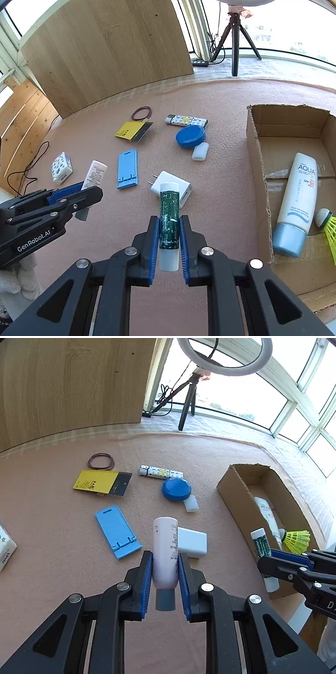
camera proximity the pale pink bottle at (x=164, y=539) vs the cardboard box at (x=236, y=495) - the pale pink bottle
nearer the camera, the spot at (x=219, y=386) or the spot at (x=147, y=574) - the spot at (x=147, y=574)
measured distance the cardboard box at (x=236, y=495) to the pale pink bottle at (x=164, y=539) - 200 mm
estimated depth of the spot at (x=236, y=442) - 509 mm
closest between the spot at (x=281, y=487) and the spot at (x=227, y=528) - the spot at (x=227, y=528)
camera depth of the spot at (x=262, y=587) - 214 mm
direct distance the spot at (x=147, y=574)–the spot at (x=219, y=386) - 749 mm
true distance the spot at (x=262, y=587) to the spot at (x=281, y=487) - 241 mm
